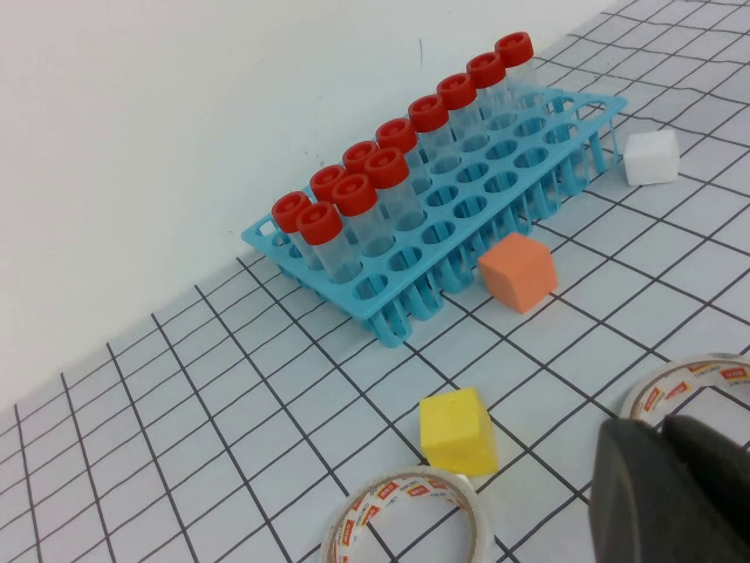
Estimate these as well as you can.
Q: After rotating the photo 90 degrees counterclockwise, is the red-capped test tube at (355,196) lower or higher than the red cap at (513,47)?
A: lower
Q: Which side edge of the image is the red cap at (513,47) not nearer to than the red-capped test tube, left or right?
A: left
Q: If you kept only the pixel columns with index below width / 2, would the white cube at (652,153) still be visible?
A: no
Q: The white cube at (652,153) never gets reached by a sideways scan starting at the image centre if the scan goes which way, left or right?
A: left
